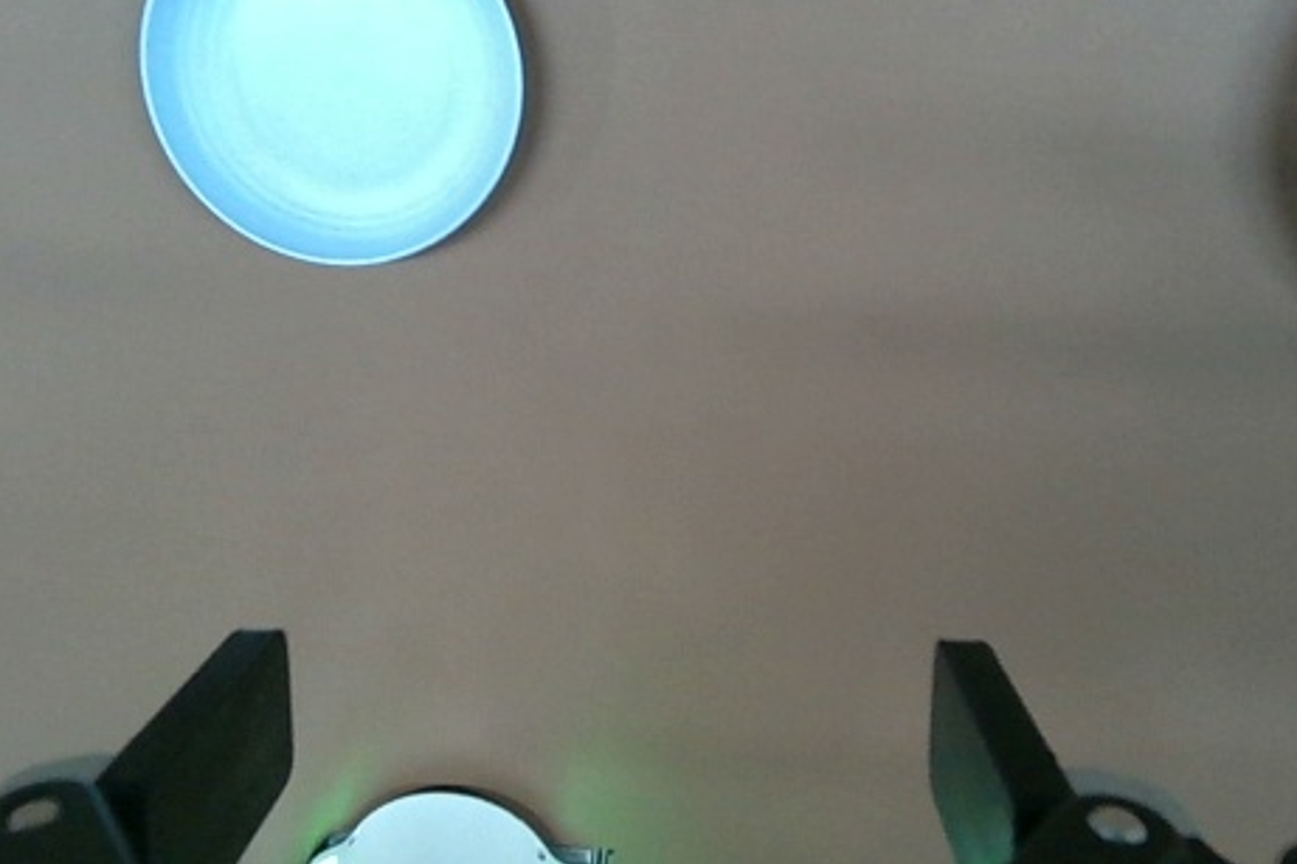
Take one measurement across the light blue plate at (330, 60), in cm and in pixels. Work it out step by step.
Real span: about 19.8 cm
Opposite edges: (142, 68), (521, 68)
Apparent span = 521 - 142 = 379 px
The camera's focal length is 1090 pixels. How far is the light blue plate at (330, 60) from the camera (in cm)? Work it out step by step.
Distance from the camera = focal length * real span / apparent span = 1090 * 19.8 / 379 = 56.9 cm
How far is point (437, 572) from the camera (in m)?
0.670
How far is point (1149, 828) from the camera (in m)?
0.104
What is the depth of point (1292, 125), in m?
0.574
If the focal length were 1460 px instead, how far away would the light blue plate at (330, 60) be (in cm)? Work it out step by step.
Distance from the camera = focal length * real span / apparent span = 1460 * 19.8 / 379 = 76.3 cm
